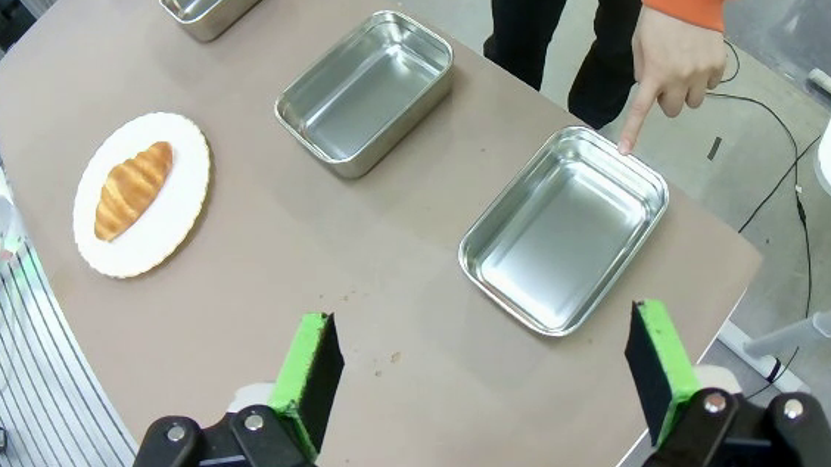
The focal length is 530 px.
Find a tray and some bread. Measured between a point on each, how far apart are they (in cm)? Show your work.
Tray: at (551, 245), depth ≈ 51.2 cm
Bread: at (136, 181), depth ≈ 55.9 cm
Offset in the image plane ≈ 47.9 cm
Depth offset = 55.9 - 51.2 = 4.7 cm
Total distance = √(offset in the image plane² + depth offset²) = √(47.9² + 4.7²) = 48.1 cm
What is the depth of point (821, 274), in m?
1.26
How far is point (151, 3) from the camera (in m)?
0.76
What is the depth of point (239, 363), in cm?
48.8
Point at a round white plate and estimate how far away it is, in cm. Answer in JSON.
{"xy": [165, 223], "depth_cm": 55.6}
